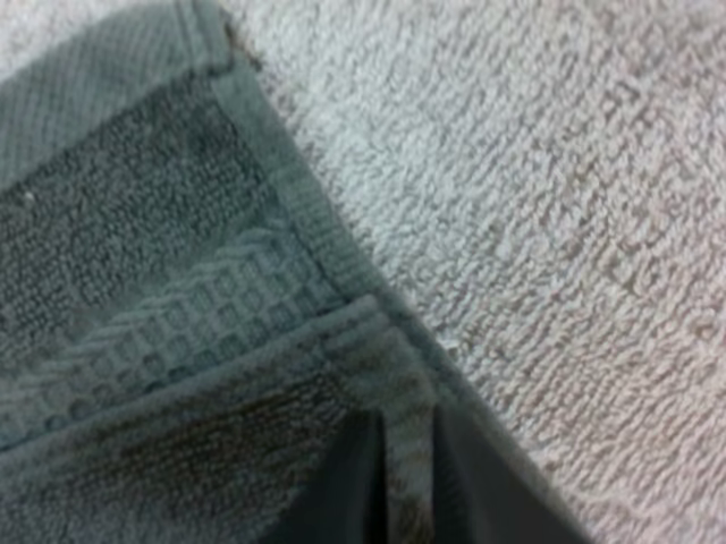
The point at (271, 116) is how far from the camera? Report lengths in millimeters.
132mm
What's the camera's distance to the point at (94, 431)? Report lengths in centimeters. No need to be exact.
14cm
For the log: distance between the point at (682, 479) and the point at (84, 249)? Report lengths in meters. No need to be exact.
0.13m
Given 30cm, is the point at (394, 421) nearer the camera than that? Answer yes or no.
yes
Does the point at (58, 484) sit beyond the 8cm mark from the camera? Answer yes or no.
yes
